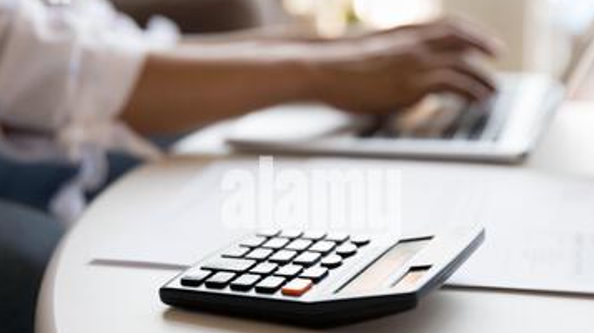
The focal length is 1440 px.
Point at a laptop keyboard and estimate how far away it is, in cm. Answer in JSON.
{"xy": [451, 119], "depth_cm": 105.3}
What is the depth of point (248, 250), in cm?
74.0
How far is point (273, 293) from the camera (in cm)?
69.8
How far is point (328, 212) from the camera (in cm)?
83.8
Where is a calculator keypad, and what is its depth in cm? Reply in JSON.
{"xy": [277, 262], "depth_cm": 72.5}
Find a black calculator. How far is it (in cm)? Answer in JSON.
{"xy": [320, 275], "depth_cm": 70.8}
